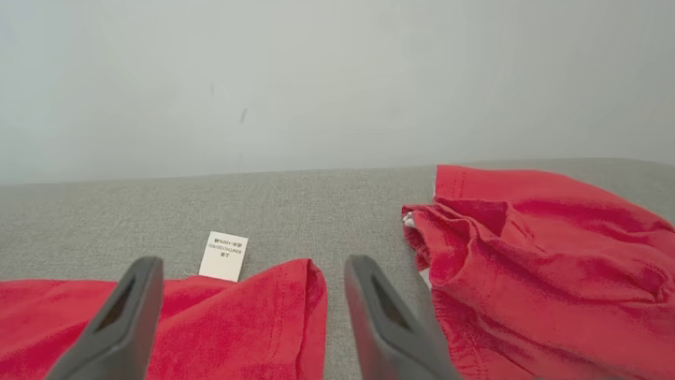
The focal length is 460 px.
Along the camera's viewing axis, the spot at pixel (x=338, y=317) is 26 cm out.
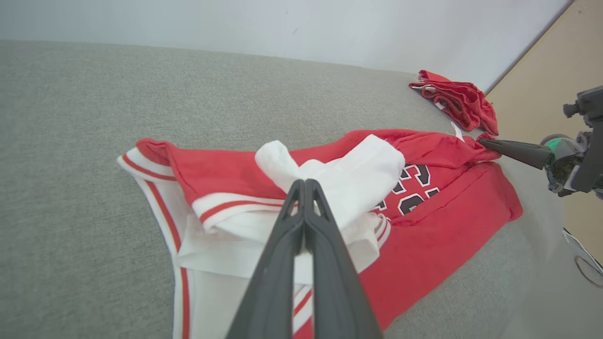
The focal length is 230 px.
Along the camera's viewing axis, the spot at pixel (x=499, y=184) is 30 cm out.
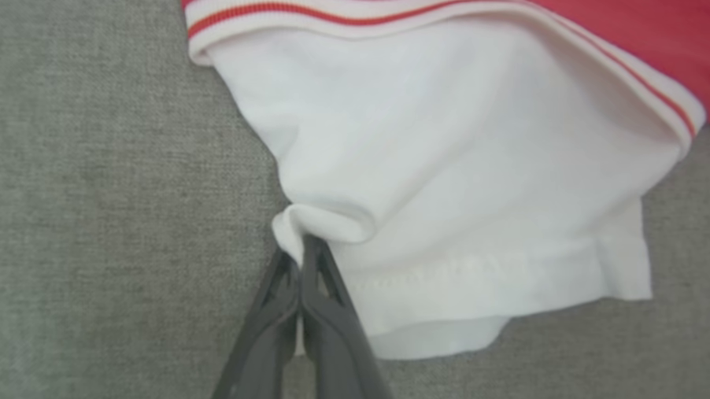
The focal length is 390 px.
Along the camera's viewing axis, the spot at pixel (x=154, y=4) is 10 cm out.
